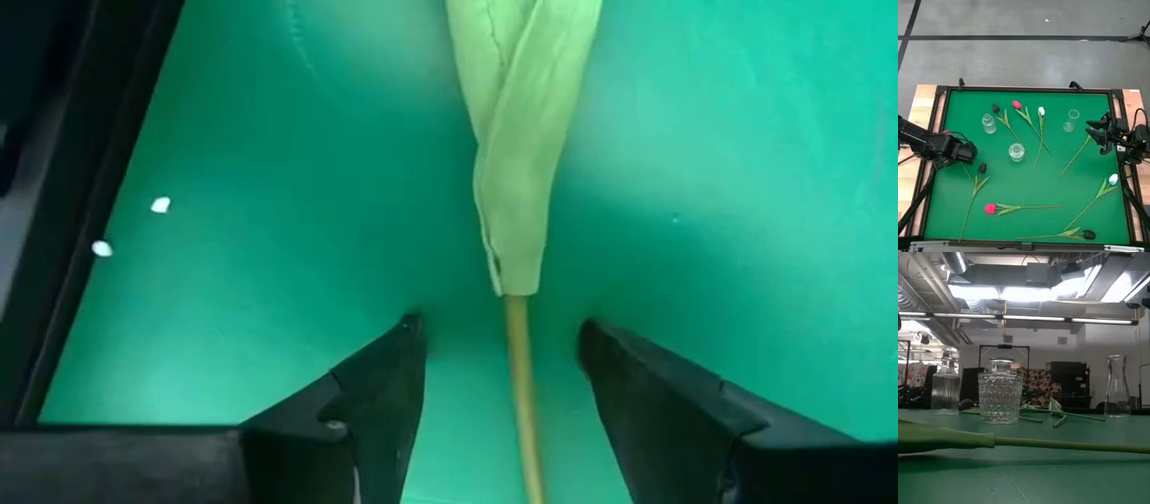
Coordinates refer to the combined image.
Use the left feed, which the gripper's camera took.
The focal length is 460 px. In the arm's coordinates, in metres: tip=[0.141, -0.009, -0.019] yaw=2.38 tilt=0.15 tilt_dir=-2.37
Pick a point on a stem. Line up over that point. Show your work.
Stem: at (522, 392)
Spot straight below the gripper: (494, 335)
Offset right in the picture ≈ 0.006 m
Offset up in the picture ≈ -0.014 m
Picture right, in the arm's axes = (cos(yaw), sin(yaw)) = (cos(2.38), sin(2.38)) = (-0.724, 0.690)
Picture up, in the arm's axes = (-sin(yaw), cos(yaw)) = (-0.690, -0.724)
Move = offset right × picture right + offset up × picture up = 0.006 × (-0.724, 0.690) + (-0.014) × (-0.690, -0.724) = (0.005, 0.014) m
Goal = tip + move = (0.141, -0.009) + (0.005, 0.014) = (0.146, 0.005) m
Length of the move = √(0.005² + 0.014²) = 0.015 m
Lined up already (within 0.02 m)? 0.015 < 0.02, so yes
